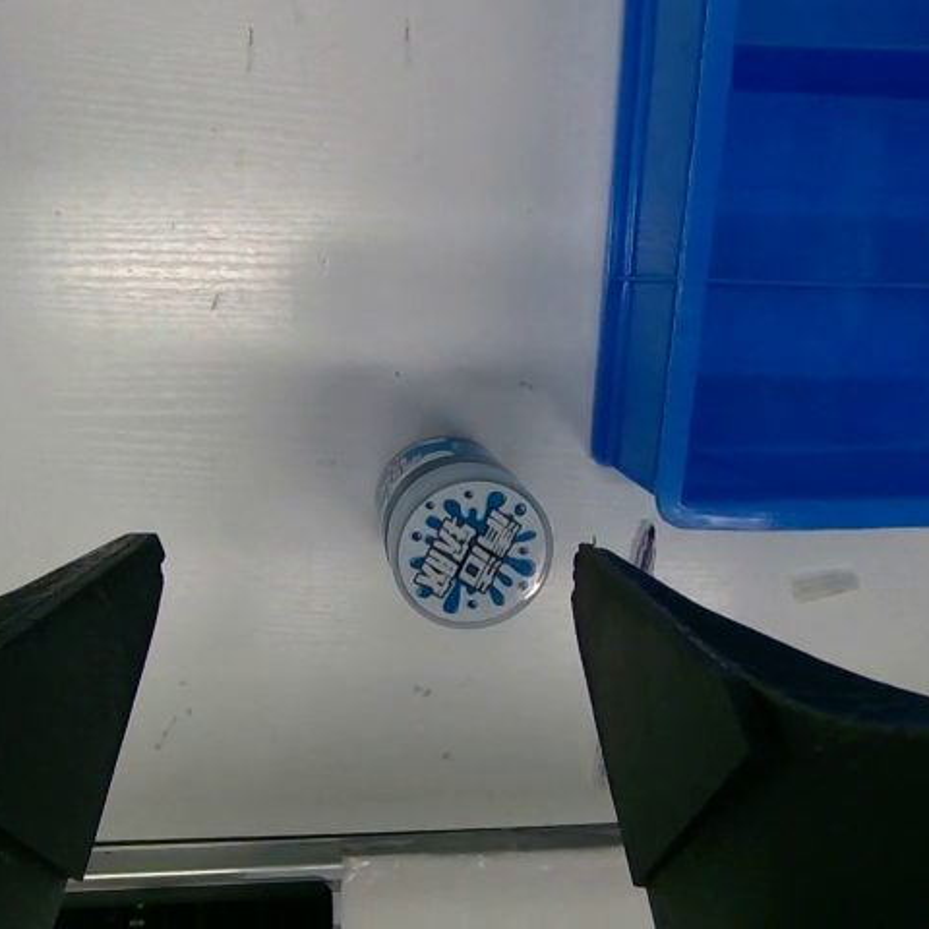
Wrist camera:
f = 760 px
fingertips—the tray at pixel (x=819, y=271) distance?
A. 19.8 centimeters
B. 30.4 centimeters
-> B
